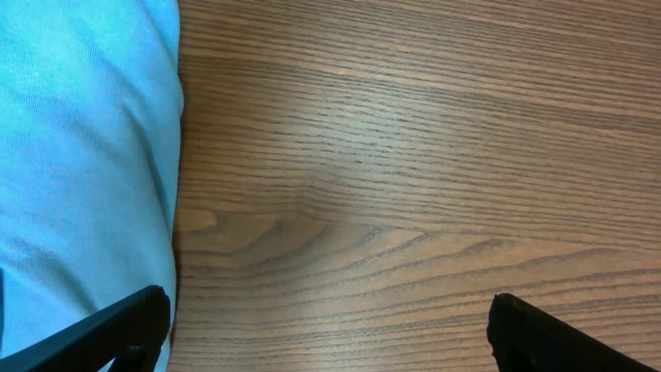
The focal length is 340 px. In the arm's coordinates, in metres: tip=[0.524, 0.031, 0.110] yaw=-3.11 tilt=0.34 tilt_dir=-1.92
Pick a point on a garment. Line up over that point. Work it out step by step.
Garment: pixel (93, 101)
Spot straight below the gripper: (305, 215)
Offset right in the picture ≈ -0.108 m
Offset up in the picture ≈ 0.064 m
Picture right, in the arm's axes = (cos(yaw), sin(yaw)) = (cos(-3.11), sin(-3.11)) = (-1.000, -0.032)
Picture up, in the arm's axes = (-sin(yaw), cos(yaw)) = (0.032, -1.000)
Move = offset right × picture right + offset up × picture up = -0.108 × (-1.000, -0.032) + 0.064 × (0.032, -1.000) = (0.110, -0.061) m
Target = tip + move = (0.524, 0.031) + (0.110, -0.061) = (0.634, -0.030) m
Length of the move = √(0.110² + (-0.061)²) = 0.126 m
Already lined up (within 0.02 m)? 0.126 ≥ 0.02, so no
